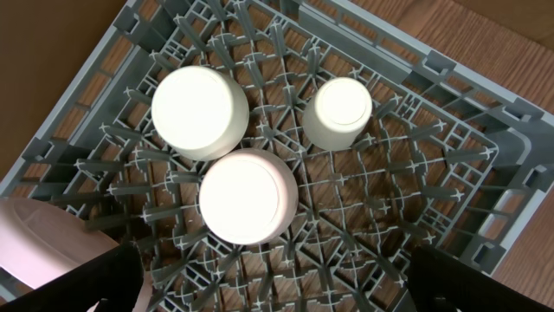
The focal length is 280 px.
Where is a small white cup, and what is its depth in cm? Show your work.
Position in the image: (201, 112)
Endpoints: (156, 91), (243, 135)
Span in the image = sqrt((243 - 156)^2 + (135 - 91)^2) = 97 px
True span: about 11.2 cm
Depth = focal length * true span / span in the image = 280 * 11.2 / 97 = 32.3 cm
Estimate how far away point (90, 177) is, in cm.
41.0
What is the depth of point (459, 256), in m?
0.316
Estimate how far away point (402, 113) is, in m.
0.380
